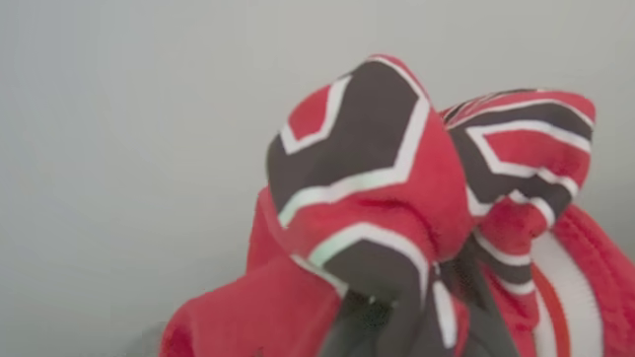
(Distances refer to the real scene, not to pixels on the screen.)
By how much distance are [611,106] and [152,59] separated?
19.02 inches

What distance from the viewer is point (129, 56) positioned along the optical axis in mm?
469

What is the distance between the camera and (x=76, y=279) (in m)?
0.681

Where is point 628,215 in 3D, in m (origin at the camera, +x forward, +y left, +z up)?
(0.619, -0.442, -0.056)

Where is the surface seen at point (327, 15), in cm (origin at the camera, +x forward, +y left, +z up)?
(43.5, -0.9, 14.7)

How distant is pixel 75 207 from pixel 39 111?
0.128m

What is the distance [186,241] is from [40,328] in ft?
0.932

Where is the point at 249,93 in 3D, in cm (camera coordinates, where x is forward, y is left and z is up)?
(49.2, 6.4, 8.4)

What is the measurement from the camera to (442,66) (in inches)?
18.39

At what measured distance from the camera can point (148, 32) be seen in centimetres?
45.3

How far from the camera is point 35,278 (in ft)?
2.229

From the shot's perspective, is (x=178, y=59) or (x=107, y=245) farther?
(x=107, y=245)

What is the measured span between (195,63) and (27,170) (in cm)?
22.5

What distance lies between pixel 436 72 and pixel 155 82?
0.268 metres

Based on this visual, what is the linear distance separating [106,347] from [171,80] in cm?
48.2

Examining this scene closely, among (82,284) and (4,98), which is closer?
(4,98)

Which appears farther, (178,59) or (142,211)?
(142,211)

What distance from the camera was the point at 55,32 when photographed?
1.492 ft

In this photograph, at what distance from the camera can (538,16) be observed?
42.7 centimetres

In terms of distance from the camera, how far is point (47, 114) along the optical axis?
513mm

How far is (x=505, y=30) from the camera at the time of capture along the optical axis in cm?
43.8
